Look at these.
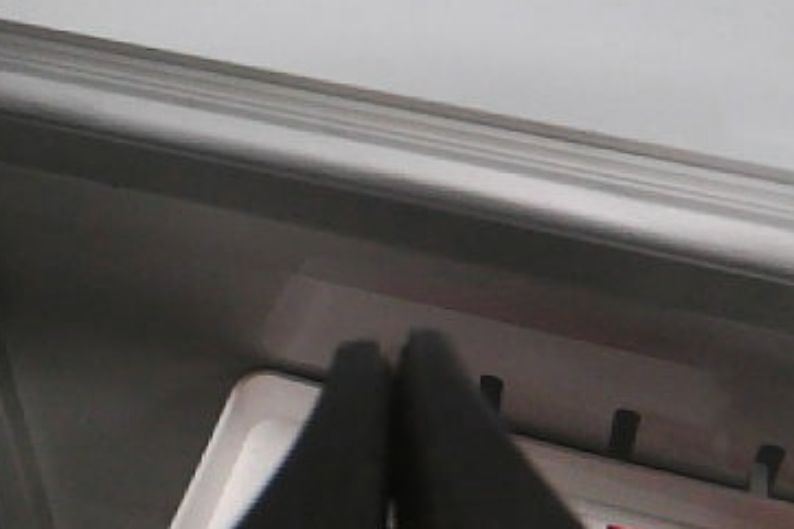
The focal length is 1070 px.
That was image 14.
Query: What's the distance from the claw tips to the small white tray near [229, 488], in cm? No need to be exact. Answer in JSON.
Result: {"result_cm": 23}
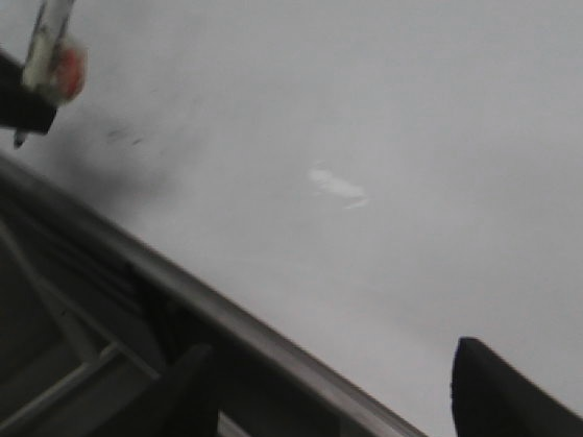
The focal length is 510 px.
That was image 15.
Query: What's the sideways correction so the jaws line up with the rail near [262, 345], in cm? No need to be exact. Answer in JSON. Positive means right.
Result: {"right_cm": -5}
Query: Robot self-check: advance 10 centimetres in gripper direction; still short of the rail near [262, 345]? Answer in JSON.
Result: {"result": true}
